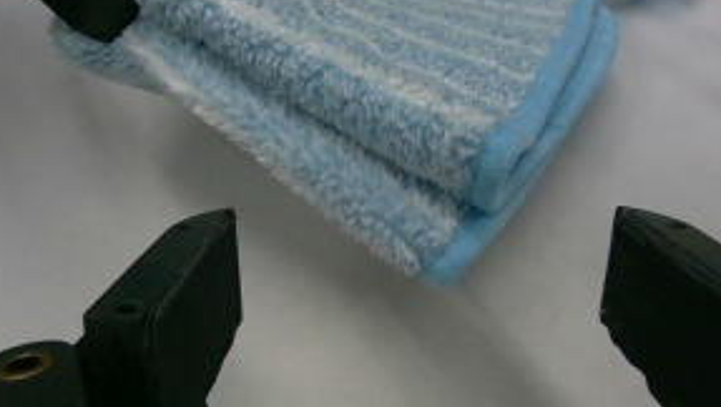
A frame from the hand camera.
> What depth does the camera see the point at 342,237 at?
The photo places the point at 342,237 at a depth of 16.8 centimeters.
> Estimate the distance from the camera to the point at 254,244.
In camera coordinates, the point at 254,244 has a depth of 17.0 centimeters.
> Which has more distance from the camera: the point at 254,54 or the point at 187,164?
When the point at 187,164 and the point at 254,54 are compared by camera distance, the farther is the point at 187,164.
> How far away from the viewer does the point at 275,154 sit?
The distance from the camera to the point at 275,154 comes out to 13.4 centimeters.
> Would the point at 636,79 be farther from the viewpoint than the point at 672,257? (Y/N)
Y
